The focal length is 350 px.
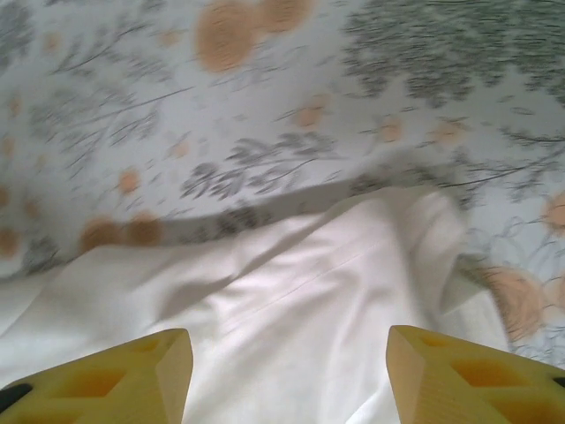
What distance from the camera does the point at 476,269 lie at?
0.174 m

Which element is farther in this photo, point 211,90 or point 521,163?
point 211,90

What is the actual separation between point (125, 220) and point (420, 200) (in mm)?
198

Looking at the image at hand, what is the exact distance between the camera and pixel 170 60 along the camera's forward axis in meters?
0.231

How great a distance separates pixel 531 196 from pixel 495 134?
0.035m

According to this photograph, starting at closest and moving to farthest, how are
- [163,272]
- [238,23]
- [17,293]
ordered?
[163,272], [238,23], [17,293]

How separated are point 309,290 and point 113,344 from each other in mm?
124

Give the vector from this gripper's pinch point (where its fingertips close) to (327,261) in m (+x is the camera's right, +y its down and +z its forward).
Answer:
(0.019, -0.012, 0.070)

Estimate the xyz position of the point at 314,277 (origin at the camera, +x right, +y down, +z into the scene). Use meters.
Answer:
(0.014, 0.031, 0.164)

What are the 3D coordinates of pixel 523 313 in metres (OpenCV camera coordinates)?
(0.118, 0.050, 0.168)

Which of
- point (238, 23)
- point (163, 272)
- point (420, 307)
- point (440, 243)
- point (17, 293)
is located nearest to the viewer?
point (420, 307)

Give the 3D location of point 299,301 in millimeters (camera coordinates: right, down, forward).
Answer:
(7, 43, 164)

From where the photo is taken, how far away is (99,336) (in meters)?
0.204

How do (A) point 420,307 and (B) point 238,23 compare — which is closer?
(A) point 420,307

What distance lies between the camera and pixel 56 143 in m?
0.268

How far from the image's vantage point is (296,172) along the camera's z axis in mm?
204

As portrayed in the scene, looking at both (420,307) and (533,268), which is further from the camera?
(533,268)

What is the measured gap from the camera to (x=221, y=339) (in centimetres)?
17.1

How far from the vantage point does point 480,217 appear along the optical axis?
17.3cm

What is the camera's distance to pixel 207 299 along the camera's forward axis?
0.176m

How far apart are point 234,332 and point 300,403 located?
45 millimetres

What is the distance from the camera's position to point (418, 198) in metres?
0.171

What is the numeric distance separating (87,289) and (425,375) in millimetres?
206

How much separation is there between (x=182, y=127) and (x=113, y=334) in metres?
0.135

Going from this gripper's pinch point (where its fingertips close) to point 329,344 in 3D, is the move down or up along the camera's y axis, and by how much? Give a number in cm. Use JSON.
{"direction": "down", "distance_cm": 2.5}

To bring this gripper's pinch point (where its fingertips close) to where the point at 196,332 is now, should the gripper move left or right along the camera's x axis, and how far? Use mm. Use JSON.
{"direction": "left", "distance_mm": 46}

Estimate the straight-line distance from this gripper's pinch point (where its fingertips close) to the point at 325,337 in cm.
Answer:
6.9
